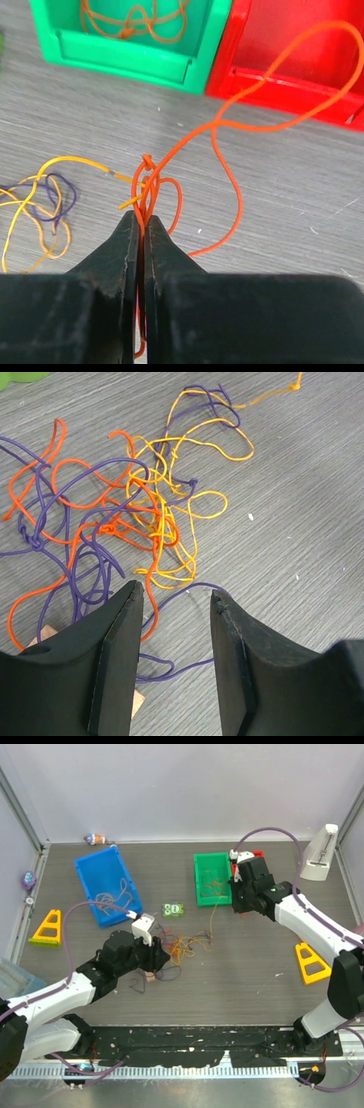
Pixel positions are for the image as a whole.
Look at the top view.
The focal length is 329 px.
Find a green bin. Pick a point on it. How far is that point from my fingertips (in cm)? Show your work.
Where the fingertips would meet: at (141, 220), depth: about 14.9 cm
Green bin: at (129, 53), depth: about 22.3 cm
Ahead = object depth - fingertip depth = 22.3 - 14.9 = 7.4 cm
Right of the fingertips: about -1.0 cm
Down from the fingertips: about -10.5 cm
Distance = sqrt(ahead^2 + right^2 + down^2) = sqrt(7.4^2 + (-1.0)^2 + (-10.5)^2) = 12.9 cm
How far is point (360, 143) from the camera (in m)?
0.264
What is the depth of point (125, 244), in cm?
10.3
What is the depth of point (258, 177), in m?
0.273
